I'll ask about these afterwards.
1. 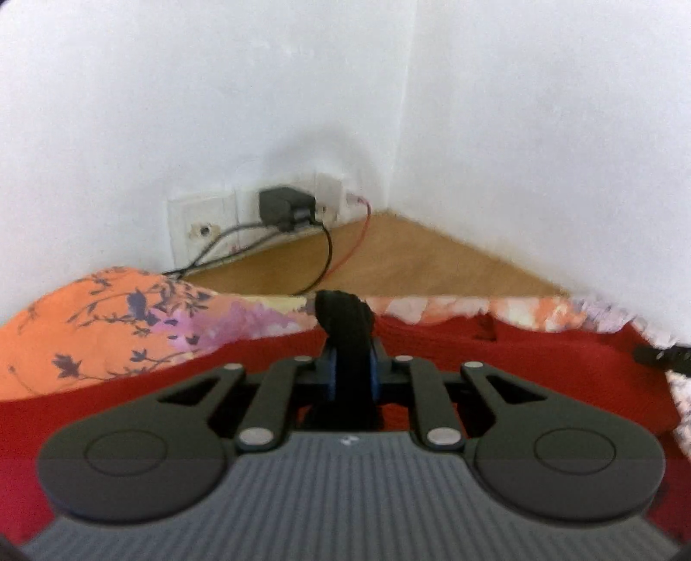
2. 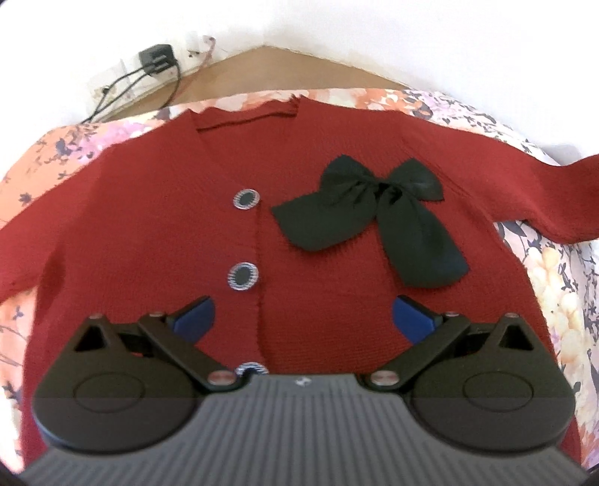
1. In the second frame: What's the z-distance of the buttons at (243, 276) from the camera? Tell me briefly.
0.187 metres or so.
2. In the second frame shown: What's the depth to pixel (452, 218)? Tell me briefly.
Depth: 0.217 metres.
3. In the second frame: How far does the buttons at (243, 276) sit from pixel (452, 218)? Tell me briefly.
Looks like 0.177 metres.
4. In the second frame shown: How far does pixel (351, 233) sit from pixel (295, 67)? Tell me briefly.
Around 0.390 metres, point to point.
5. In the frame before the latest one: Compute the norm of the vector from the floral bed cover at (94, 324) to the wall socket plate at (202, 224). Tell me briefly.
0.170 metres or so.
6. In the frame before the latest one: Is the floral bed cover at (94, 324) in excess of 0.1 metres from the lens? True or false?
true
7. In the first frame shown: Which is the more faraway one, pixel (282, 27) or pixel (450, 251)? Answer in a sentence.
Pixel (450, 251) is farther.
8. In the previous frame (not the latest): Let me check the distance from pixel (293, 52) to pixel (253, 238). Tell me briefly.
roughly 0.245 metres
